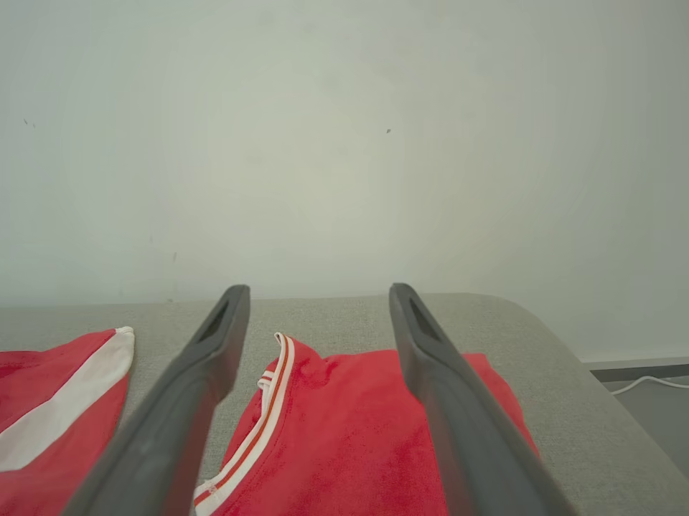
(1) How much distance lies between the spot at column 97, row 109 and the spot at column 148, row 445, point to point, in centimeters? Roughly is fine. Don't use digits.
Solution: Sixty-one centimetres
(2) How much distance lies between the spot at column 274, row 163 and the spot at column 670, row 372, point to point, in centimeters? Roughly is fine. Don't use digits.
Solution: Ninety-two centimetres
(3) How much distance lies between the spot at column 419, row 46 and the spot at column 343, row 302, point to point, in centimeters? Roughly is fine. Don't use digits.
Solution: Thirty-seven centimetres
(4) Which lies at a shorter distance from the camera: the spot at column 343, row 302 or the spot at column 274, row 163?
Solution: The spot at column 343, row 302
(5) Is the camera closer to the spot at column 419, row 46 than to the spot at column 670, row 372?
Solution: Yes
